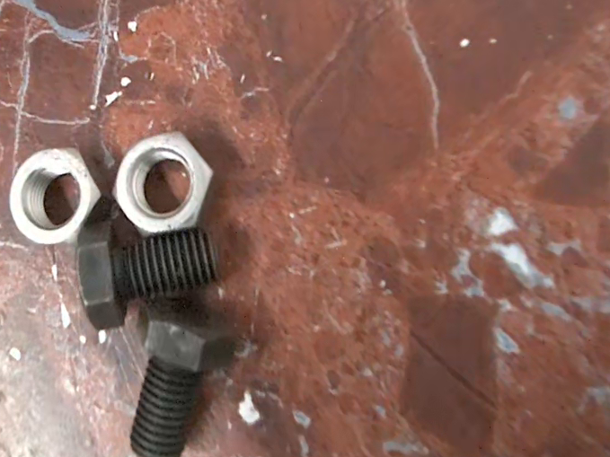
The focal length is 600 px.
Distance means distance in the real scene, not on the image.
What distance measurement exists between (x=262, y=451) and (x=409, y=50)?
0.101 meters

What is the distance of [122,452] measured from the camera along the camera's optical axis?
0.154 meters

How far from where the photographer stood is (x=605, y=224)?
15.9 centimetres

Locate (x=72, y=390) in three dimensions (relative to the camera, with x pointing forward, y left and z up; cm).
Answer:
(15.6, 6.2, -4.0)

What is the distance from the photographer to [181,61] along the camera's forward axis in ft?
0.534

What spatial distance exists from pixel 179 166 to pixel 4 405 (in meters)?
0.077

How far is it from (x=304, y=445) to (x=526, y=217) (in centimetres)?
7.3

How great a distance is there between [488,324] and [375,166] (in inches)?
1.67

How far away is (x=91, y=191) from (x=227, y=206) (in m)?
0.036

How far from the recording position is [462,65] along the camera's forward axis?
6.36 inches

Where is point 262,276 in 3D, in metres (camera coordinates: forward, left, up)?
(0.158, 0.012, -0.011)

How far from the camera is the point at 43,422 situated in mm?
155

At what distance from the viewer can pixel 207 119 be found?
0.162 metres

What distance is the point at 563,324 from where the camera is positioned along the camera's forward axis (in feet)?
0.515

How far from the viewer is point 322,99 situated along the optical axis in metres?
0.161

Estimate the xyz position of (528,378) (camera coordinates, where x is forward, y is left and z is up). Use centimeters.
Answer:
(15.6, -4.8, -3.1)

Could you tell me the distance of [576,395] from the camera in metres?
0.156

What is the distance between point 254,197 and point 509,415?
0.074 meters
